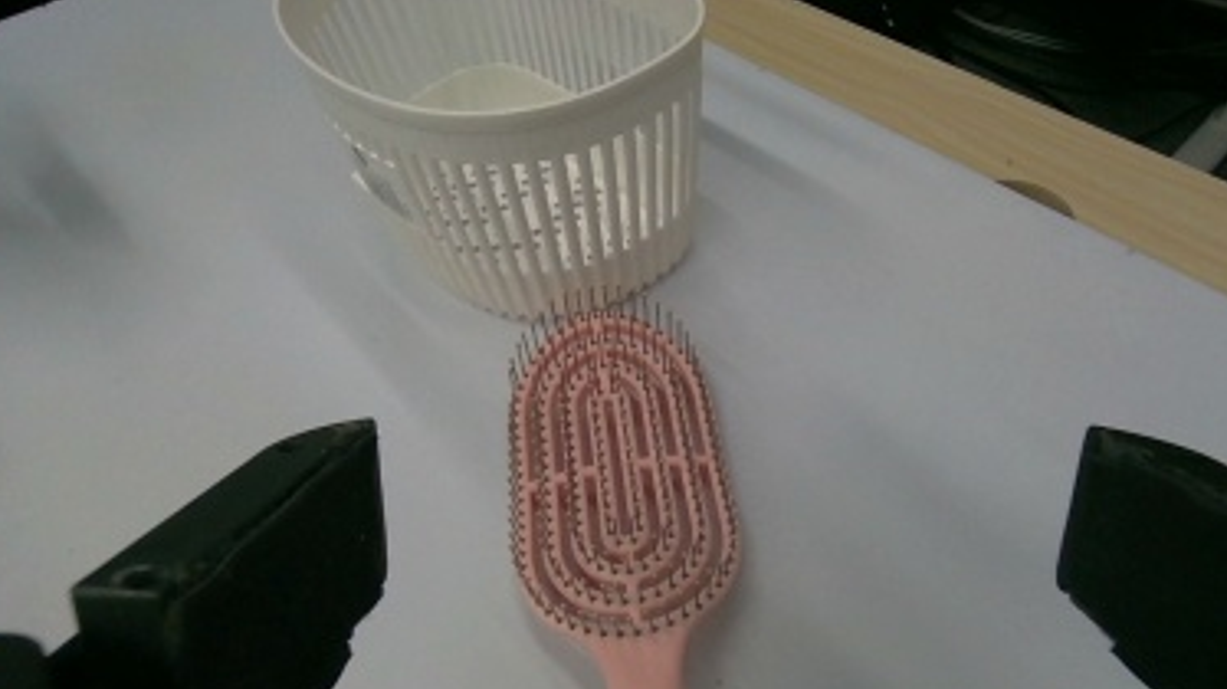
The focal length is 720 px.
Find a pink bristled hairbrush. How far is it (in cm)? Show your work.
Location: (621, 474)
Edge pixels: (513, 550), (736, 544)
Size in pixels = √((736 − 513)² + (550 − 544)²) = 223 px
Real size ≈ 7.0 cm
Depth = focal length × real size / size in pixels = 720 × 7.0 / 223 = 22.6 cm
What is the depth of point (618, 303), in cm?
28.7
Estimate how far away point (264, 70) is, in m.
0.407
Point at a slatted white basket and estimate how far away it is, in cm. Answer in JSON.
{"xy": [516, 178], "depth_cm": 22.4}
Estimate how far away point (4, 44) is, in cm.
44.8
